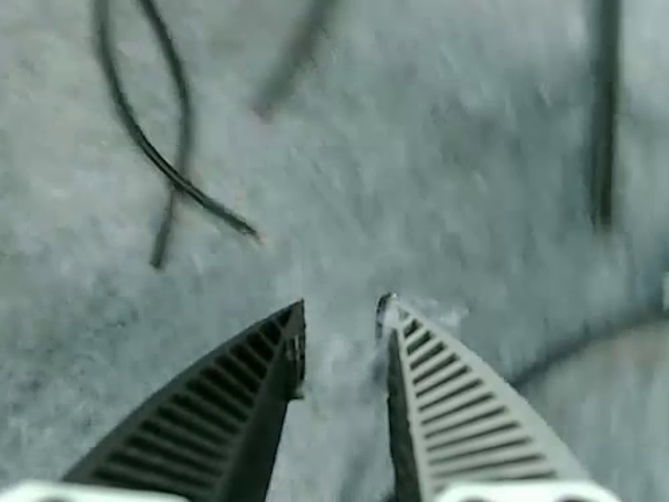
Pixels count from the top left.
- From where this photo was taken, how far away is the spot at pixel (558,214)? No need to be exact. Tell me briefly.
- 18 centimeters, roughly.
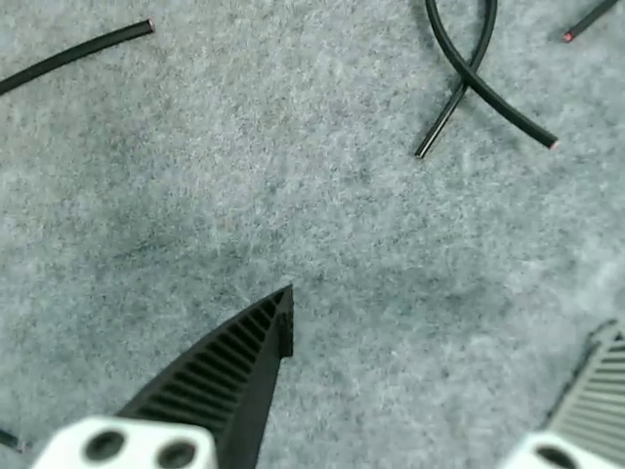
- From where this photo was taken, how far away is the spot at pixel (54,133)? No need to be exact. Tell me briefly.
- 20 centimeters, roughly.
